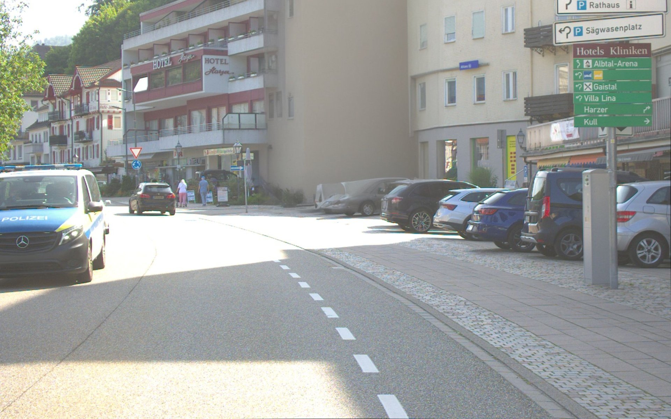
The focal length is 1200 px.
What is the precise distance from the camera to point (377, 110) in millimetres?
77673

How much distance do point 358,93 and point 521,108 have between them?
622 inches

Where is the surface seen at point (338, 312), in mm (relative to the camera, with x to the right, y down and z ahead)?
(58, 1301, 14650)

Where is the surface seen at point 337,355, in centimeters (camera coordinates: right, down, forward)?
(4, 137, 1102)

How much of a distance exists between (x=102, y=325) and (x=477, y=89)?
57.9m

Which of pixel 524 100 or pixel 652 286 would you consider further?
pixel 524 100

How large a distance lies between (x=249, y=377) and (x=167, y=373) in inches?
26.9

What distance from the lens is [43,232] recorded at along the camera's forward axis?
18.9 m

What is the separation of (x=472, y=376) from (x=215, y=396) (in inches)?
87.6

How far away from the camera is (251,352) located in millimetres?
11036

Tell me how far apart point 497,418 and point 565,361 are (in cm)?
277

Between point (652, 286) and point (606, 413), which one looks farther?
point (652, 286)

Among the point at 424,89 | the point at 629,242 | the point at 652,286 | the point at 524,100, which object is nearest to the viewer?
the point at 652,286

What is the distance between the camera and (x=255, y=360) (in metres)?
10.7

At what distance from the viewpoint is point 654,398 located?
8820mm

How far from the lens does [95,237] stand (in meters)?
19.3

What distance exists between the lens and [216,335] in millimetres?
12301

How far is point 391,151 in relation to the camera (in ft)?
251

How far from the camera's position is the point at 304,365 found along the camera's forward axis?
10382 mm

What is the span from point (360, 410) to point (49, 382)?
2.57m

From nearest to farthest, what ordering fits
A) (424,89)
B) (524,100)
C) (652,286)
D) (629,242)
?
(652,286)
(629,242)
(524,100)
(424,89)

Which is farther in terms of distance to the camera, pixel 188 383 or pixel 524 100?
pixel 524 100

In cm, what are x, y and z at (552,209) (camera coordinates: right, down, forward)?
(434, 9, 2369)
